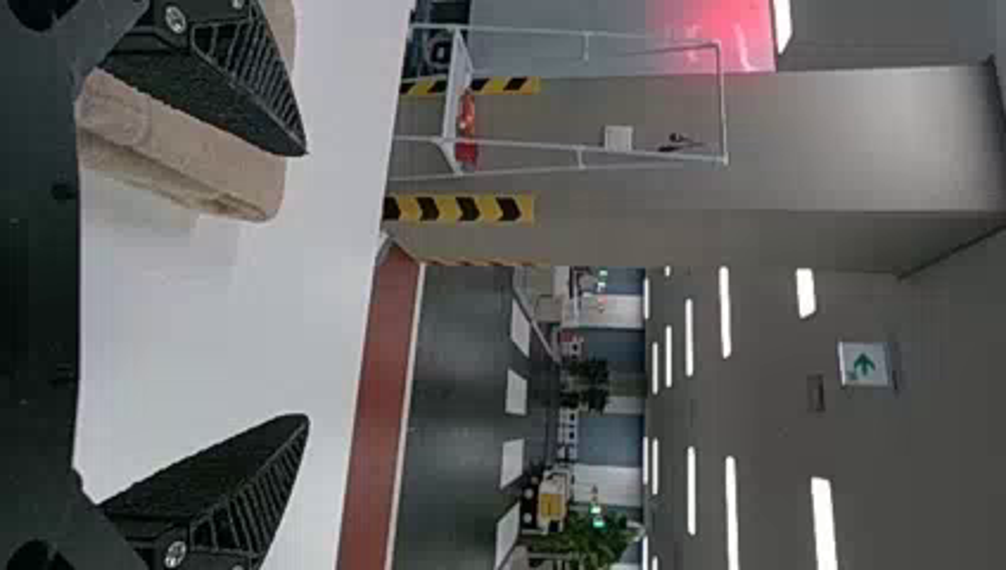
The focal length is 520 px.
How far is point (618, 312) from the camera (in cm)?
1276.4
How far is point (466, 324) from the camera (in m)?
4.470
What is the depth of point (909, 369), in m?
2.674
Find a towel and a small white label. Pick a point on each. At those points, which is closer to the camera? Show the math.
Towel: pixel (145, 143), depth ≈ 27.6 cm
Small white label: pixel (864, 366), depth ≈ 278.0 cm
Compare the depths: 27.6 < 278.0
Answer: towel
